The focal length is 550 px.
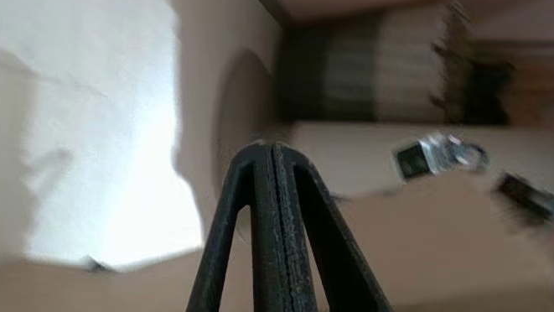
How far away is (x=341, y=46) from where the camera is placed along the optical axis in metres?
1.30

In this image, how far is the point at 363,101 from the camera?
1.27 m

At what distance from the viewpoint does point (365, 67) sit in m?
1.27

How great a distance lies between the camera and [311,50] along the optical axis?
52.47 inches

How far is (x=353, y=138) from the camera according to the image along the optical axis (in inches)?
45.92

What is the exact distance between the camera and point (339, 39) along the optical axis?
1.31 metres
